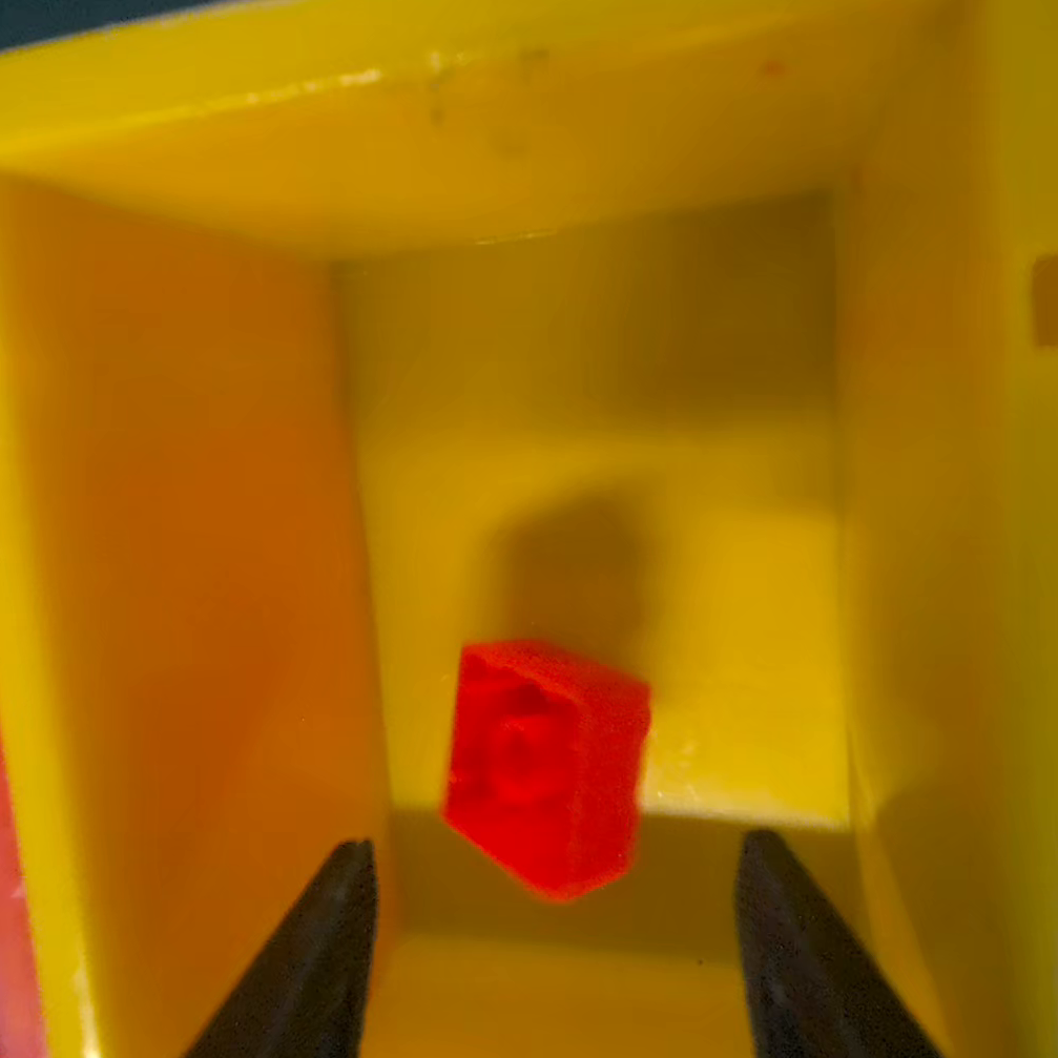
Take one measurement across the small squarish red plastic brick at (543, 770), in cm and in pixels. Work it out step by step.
Real size ≈ 3.4 cm
Edge pixels: (450, 759), (639, 782)
Apparent size = √((639 - 450)² + (782 - 759)²) = 190 px
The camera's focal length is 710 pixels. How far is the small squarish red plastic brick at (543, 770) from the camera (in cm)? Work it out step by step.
Depth = focal length × real size / apparent size = 710 × 3.4 / 190 = 12.7 cm
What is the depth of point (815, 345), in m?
0.129
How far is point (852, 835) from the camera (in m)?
0.136
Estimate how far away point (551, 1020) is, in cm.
13.5
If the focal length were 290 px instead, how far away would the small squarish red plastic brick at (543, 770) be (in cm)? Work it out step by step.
Depth = focal length × real size / apparent size = 290 × 3.4 / 190 = 5.2 cm
